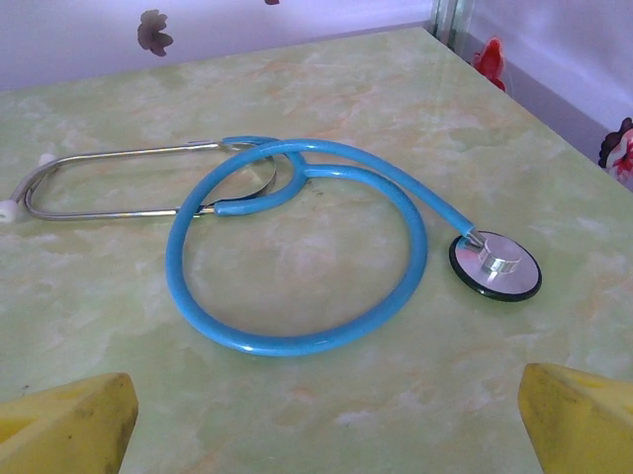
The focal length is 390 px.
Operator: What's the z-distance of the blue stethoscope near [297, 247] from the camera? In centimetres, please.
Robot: Roughly 21.5 centimetres from the viewpoint.
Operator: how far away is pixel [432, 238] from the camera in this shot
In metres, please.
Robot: Looks like 0.215 metres.
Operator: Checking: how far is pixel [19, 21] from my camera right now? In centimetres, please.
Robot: Maybe 34.3 centimetres.
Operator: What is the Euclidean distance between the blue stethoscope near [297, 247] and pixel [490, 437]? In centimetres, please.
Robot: Looks like 12.6 centimetres.
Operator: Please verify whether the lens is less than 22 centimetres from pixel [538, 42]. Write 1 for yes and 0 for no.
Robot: 0
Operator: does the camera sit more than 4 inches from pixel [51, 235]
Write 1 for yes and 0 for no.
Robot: 1
